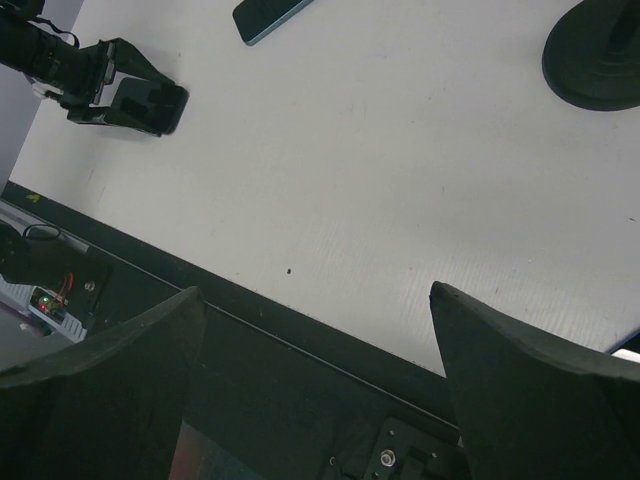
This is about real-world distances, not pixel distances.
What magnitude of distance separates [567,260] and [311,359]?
0.832ft

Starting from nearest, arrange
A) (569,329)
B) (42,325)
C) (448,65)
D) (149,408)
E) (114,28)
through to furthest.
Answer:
1. (149,408)
2. (569,329)
3. (448,65)
4. (42,325)
5. (114,28)

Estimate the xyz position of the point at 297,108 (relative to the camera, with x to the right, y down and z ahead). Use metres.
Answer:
(-0.028, -0.164, 0.468)

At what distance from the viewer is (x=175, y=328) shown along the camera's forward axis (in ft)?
0.389

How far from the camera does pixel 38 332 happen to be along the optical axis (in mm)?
566

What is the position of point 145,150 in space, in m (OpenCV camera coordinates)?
(-0.252, -0.136, 0.557)

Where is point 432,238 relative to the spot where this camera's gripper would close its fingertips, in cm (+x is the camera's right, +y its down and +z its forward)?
(10.9, -2.4, 22.7)

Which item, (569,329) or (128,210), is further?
(128,210)

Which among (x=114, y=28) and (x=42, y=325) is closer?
(x=42, y=325)

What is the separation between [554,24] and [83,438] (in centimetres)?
47.1

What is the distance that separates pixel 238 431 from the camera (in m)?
0.412

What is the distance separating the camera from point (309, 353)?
0.406 metres

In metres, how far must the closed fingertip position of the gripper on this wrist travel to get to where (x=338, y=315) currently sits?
0.256

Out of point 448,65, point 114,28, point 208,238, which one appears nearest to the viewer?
point 448,65

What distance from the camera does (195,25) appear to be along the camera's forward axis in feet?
1.861

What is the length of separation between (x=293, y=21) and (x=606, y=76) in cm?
35.5

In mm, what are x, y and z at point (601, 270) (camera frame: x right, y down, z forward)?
(231, 21, 318)

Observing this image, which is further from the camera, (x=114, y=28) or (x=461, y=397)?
(x=114, y=28)

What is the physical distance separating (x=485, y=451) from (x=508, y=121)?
1.136ft

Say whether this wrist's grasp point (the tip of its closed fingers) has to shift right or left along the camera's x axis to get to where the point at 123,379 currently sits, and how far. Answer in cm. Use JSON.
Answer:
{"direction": "left", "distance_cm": 4.4}

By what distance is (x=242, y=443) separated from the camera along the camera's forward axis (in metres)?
0.408

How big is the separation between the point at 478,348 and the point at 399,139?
1.109 feet

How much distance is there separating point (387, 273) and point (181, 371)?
28.7cm

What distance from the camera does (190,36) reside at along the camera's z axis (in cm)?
56.7

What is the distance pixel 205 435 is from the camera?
1.402 feet

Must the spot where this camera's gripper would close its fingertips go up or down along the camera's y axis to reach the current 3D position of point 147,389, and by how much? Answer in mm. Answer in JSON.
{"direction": "down", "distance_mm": 20}

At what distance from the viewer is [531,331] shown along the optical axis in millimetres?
94
